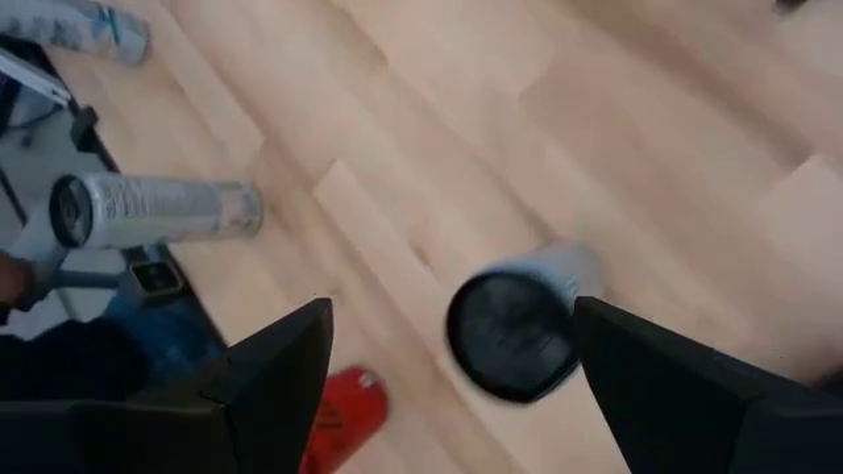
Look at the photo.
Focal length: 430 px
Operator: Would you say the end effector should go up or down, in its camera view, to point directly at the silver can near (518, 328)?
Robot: down
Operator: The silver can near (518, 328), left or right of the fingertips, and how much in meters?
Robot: right: 0.029
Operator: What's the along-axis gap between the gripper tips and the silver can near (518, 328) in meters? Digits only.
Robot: 0.051
